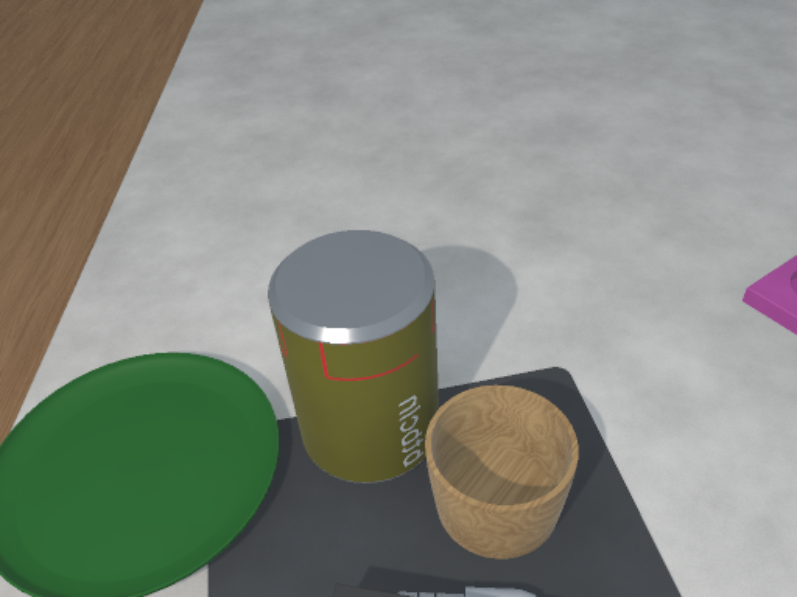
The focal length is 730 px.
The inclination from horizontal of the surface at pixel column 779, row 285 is 0 deg.
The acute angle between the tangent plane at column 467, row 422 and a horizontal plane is 85 deg.
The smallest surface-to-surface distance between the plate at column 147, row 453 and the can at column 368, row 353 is 1.1cm.
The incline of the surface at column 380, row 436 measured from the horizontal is 90 deg.
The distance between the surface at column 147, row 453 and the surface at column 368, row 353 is 16.0cm.
